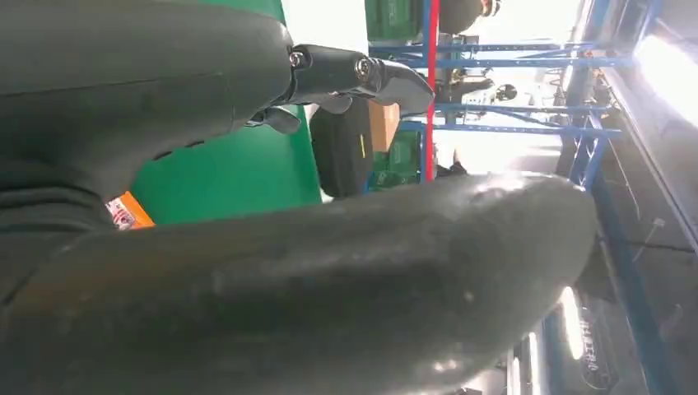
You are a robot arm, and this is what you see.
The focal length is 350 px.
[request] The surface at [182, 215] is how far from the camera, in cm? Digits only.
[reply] 50.3
